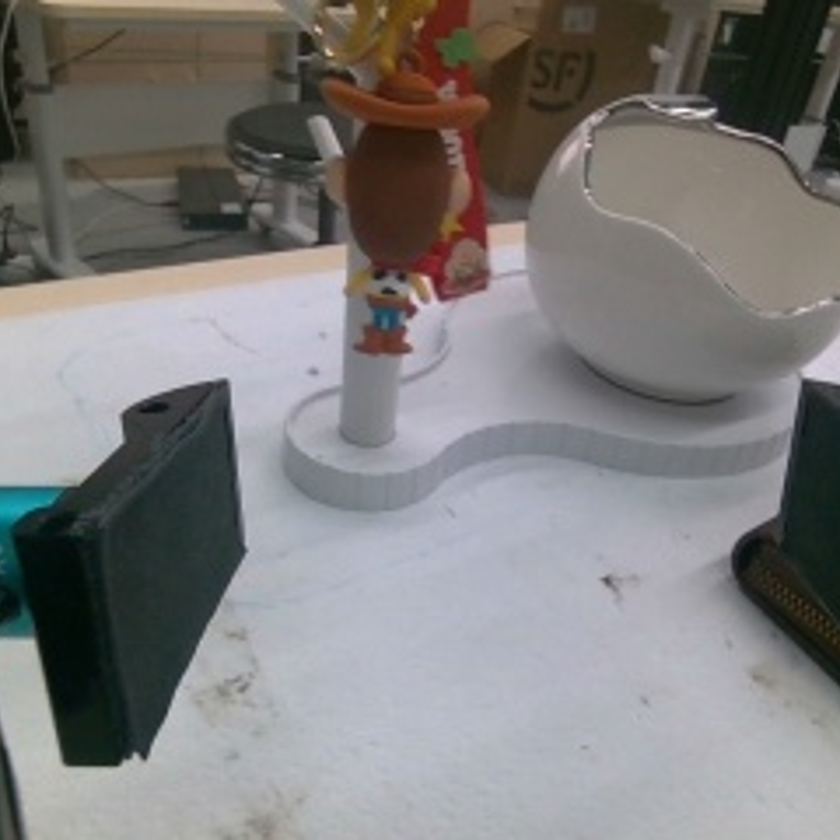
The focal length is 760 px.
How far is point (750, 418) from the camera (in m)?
0.312
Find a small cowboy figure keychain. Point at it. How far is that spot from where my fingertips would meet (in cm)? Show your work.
Where the fingertips would meet: at (509, 470), depth ≈ 11.4 cm
Small cowboy figure keychain: at (397, 183), depth ≈ 20.2 cm
Ahead = object depth - fingertip depth = 20.2 - 11.4 = 8.8 cm
Right of the fingertips ≈ -2.2 cm
Down from the fingertips ≈ -7.0 cm
Total distance = √(ahead² + right² + down²) = √(8.8² + (-2.2)² + (-7.0)²) = 11.5 cm
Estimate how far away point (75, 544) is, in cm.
6.4
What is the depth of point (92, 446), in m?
0.265
